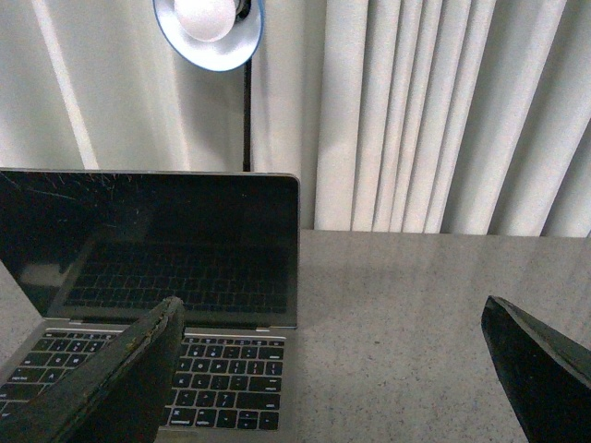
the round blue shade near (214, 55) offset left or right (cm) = left: 9.8
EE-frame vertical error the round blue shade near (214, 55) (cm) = up: 3.1
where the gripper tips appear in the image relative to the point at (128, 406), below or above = above
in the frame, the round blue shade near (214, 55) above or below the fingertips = above
